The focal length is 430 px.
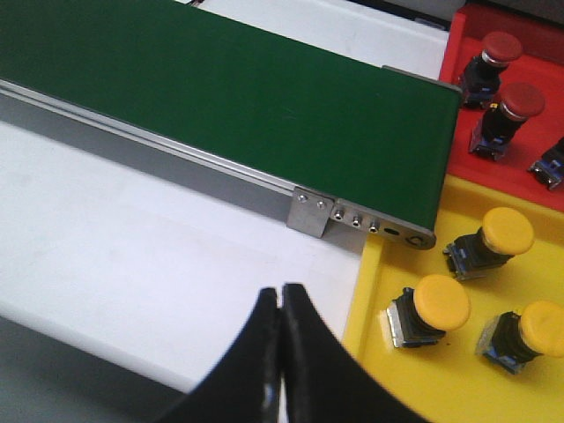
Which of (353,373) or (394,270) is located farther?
(394,270)

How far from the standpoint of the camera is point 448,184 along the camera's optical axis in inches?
15.60

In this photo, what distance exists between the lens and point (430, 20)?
0.55 metres

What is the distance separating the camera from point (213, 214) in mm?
395

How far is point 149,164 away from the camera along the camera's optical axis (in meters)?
0.41

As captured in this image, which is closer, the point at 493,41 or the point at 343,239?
the point at 343,239

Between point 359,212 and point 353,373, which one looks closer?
point 353,373

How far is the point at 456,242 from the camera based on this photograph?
1.198 ft

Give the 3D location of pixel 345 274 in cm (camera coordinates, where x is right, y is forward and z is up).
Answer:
(5.8, 37.8, -6.4)

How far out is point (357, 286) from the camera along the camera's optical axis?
0.34 m

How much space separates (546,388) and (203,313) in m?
0.28

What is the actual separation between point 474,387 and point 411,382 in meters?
0.05

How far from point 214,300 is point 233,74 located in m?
0.20

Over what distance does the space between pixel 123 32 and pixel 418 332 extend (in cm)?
35.8

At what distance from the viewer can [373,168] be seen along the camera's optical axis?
1.145 feet

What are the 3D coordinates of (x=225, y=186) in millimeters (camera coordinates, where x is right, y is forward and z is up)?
(-51, 410, 14)

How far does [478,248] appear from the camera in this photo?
0.34 meters

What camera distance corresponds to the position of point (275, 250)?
0.38 meters

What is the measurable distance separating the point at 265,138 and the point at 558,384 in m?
0.30

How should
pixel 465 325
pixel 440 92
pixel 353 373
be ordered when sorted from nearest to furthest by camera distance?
pixel 353 373
pixel 465 325
pixel 440 92

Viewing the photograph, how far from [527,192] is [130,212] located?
35.7 centimetres

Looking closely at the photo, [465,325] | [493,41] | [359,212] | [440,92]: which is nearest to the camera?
[359,212]

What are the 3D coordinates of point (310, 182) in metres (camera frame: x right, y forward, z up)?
(0.025, 0.338, 0.014)
